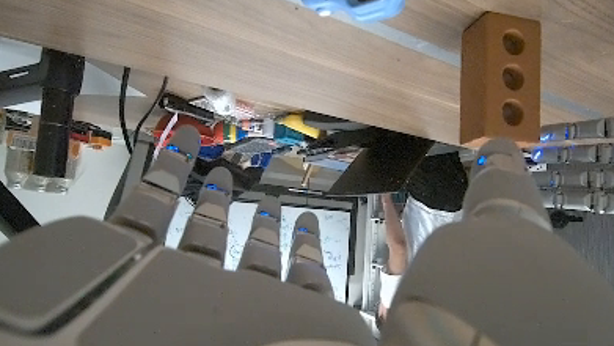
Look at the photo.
The range from the camera to the spot at pixel (493,32) is 28.6 centimeters.
The extra depth of the spot at pixel (8,213) over the wooden block located at (501,73) is 35.3 centimeters.
The camera depth at the spot at pixel (344,88) is 48.4 centimeters.
The photo places the spot at pixel (96,38) at a depth of 40.5 centimeters.
Of the spot at pixel (46,52) and the spot at pixel (355,244), the one with the larger depth is the spot at pixel (355,244).
The spot at pixel (138,33) has a depth from the camera of 38.8 centimeters.
distance from the spot at pixel (8,213) to the wooden block located at (501,73) is roughly 77.6 centimeters
